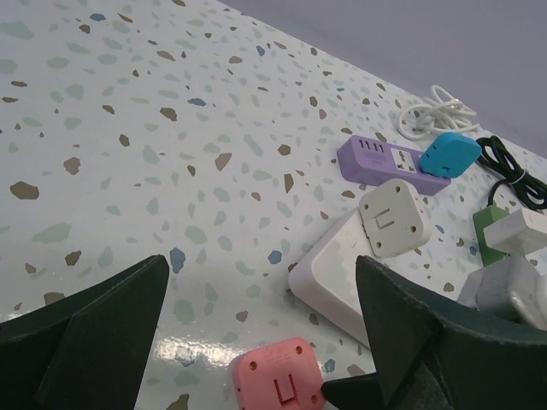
If the camera were rotated 180 degrees about its viewing axis, would the green power strip appear to the left of the gripper? Answer: yes
Exchanging the pale pink adapter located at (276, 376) with the green power strip, does the pale pink adapter travel toward the image's right or left side? Answer: right
Tracing a straight line with your finger from the white socket block located at (519, 234) toward the pale pink adapter, do you move left or right? Answer: left
In a depth map from this camera where larger values mean farther, would the pale pink adapter have a larger value than the green power strip? Answer: no
To touch the pale pink adapter, would the camera have to travel farther than the green power strip is from it? Answer: no
